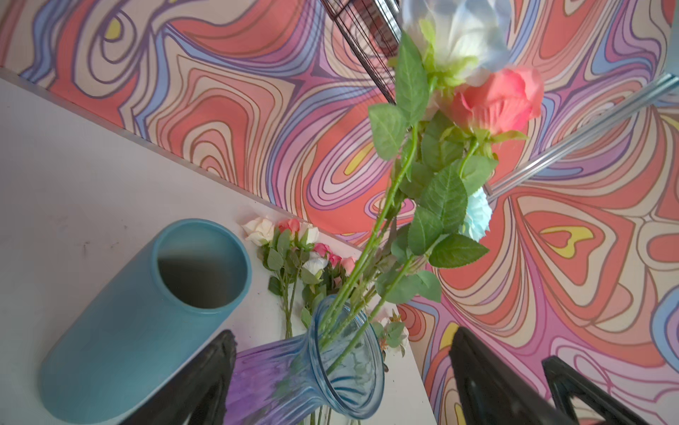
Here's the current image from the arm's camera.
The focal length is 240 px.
If the teal ceramic cylinder at (97,366) were turned to face the white flower at (258,229), would it be facing to the right or left in the photo?
Right
Suppose the image is mirrored top-to-bottom; is the vase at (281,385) then positioned lower in it than the white flower at (258,229)?
No
Is the teal ceramic cylinder at (97,366) closest to the left or right edge of the photo?
Left
Comparing closeness to the camera, which of these claims is accurate: the vase is nearer or the white flower at (258,229) is nearer?
The vase is nearer
If you push the white flower at (258,229) sideways from its left side, as seen from the camera, does it move toward the gripper or away from the gripper?
Toward the gripper
